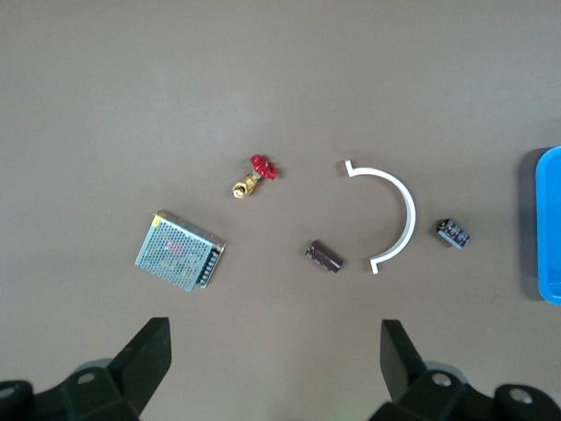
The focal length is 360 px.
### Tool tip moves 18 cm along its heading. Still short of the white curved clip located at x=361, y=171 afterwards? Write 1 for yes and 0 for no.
1

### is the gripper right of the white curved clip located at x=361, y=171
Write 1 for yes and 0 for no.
0

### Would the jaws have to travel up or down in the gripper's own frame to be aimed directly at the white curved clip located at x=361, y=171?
up

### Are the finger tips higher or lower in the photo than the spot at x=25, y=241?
lower

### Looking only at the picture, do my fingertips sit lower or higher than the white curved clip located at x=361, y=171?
lower

